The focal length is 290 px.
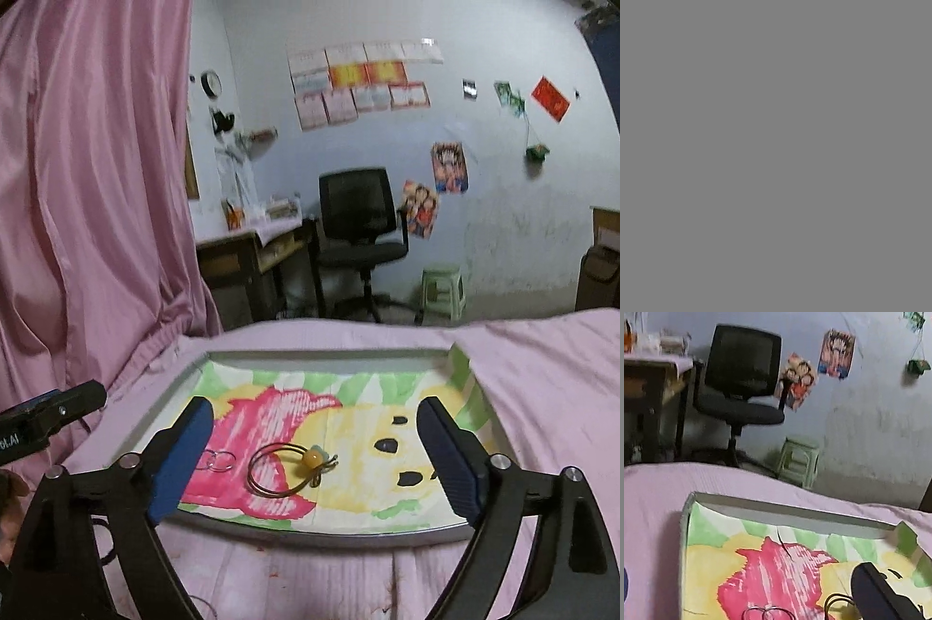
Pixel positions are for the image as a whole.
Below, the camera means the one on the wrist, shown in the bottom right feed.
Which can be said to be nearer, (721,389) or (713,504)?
(713,504)

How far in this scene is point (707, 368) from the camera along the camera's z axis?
169.3 centimetres

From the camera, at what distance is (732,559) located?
0.977ft

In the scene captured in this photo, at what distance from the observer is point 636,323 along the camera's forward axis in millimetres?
1450

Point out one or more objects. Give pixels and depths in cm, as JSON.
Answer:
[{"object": "tray", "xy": [682, 580], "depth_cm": 22.4}]

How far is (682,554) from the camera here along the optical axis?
24.0cm

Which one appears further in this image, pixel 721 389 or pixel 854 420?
pixel 854 420

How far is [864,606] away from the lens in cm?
9.5

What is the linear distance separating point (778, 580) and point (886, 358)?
89.21 inches

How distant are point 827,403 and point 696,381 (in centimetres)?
102.5

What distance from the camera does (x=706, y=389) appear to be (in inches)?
69.79

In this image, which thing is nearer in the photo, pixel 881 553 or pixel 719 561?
pixel 719 561

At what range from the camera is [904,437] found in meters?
2.397

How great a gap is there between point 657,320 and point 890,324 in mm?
1771

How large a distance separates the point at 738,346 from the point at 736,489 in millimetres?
1483

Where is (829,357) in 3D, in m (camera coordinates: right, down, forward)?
(0.399, -0.813, 2.036)

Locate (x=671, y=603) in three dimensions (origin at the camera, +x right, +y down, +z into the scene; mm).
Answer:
(-89, 118, 215)

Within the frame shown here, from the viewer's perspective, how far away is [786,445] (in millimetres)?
1967
